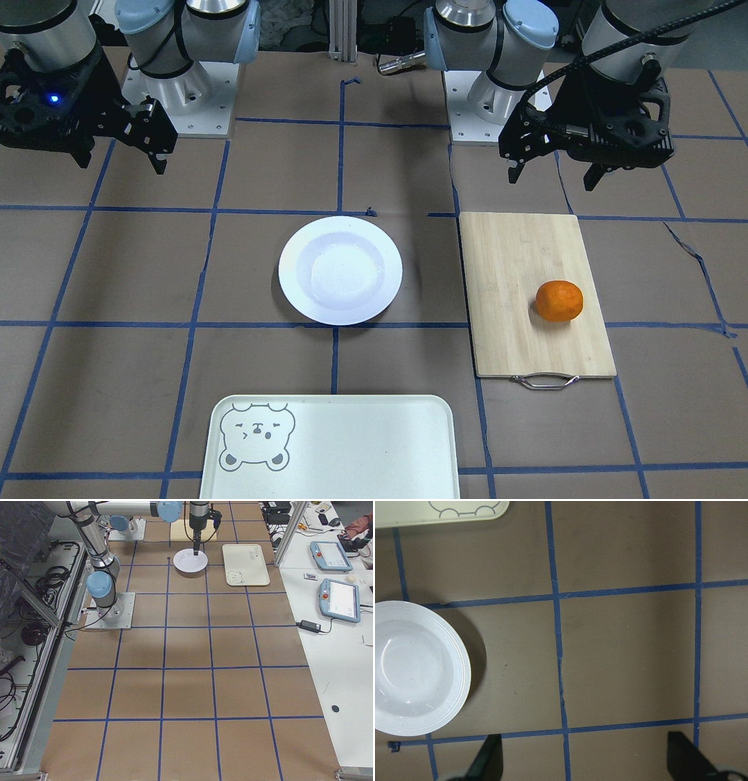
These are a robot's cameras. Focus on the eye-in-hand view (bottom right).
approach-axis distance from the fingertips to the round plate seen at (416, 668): 29.9 centimetres
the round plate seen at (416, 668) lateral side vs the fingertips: Left
